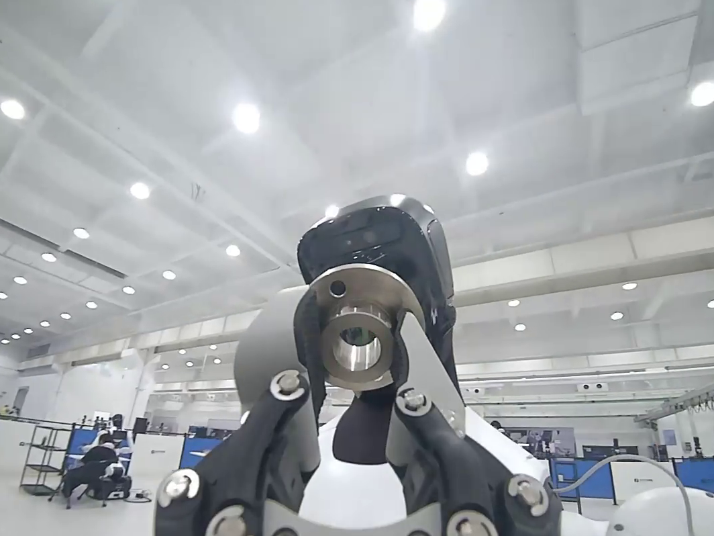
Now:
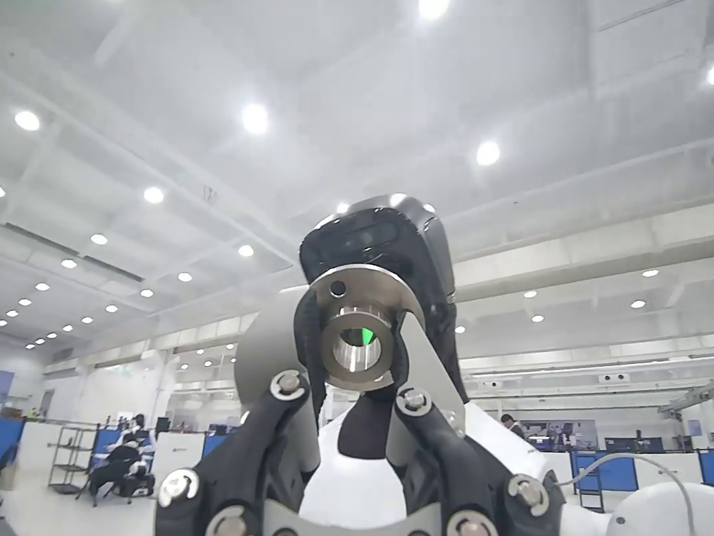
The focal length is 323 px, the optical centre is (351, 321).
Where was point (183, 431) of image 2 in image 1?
[162, 433]
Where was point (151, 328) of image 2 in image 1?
[132, 326]
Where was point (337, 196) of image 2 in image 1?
[327, 199]
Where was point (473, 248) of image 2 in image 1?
[458, 256]
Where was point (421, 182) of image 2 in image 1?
[413, 188]
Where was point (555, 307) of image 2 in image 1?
[537, 316]
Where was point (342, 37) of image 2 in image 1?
[338, 41]
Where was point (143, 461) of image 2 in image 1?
[120, 462]
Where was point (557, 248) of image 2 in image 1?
[541, 258]
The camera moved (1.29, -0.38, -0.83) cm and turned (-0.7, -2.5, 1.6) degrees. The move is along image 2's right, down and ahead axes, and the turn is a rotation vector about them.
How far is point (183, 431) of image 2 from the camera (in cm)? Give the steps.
Match in image 1: (162, 433)
Lens distortion: small
Corrected for the turn = (162, 433) rotated by (0.7, 2.5, -1.6) degrees = (184, 431)
Disparity in x = 184 − 183 = 1 px, too small to triangulate
Estimated depth ≈ 656.1 cm
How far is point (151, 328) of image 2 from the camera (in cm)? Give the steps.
Match in image 1: (132, 326)
Lens distortion: small
Corrected for the turn = (132, 326) rotated by (0.7, 2.5, -1.6) degrees = (152, 328)
Disparity in x = 152 − 151 = 1 px, too small to triangulate
Estimated depth ≈ 743.4 cm
